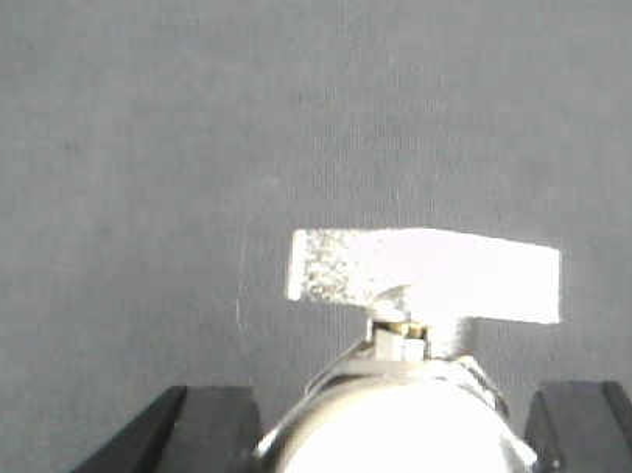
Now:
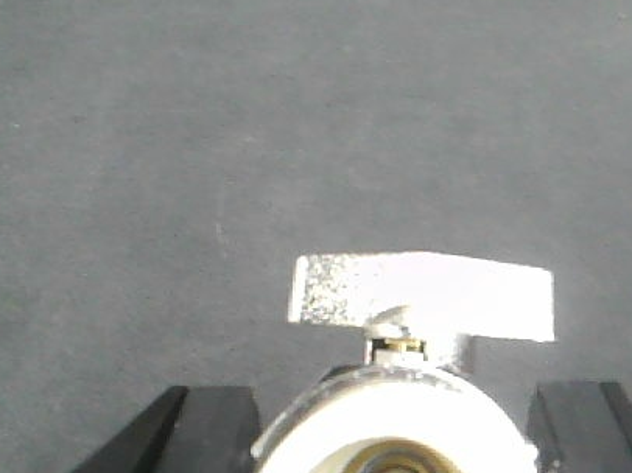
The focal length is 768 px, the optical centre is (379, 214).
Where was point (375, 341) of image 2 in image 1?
moved
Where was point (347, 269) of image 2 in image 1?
moved
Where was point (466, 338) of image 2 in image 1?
moved
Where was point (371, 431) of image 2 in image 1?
moved
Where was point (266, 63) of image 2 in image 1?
[294, 74]
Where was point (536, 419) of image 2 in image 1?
on the gripper
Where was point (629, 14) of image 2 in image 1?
out of view
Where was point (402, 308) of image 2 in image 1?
moved
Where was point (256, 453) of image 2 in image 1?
on the gripper
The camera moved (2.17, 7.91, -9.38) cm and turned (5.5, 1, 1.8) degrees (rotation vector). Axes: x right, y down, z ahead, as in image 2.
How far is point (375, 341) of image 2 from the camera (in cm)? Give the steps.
Match in image 1: it moved, so can't triangulate
Depth by eye ~ 13.7 cm
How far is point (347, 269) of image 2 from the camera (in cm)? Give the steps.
Match in image 1: it moved, so can't triangulate
Depth by eye ~ 15.7 cm
